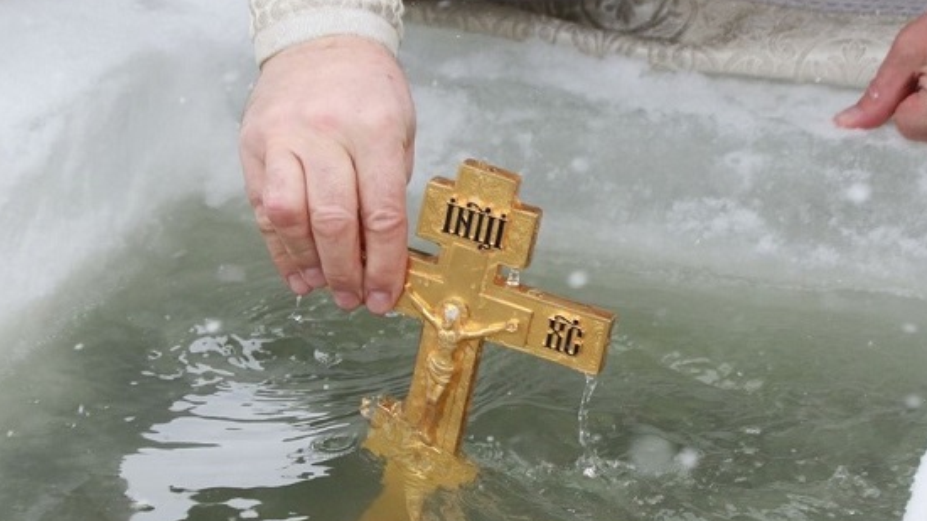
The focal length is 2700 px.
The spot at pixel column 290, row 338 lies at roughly 1.7 m from the camera.
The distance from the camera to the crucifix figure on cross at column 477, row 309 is 1.5 m.
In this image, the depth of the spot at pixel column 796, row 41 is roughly 2.0 m.
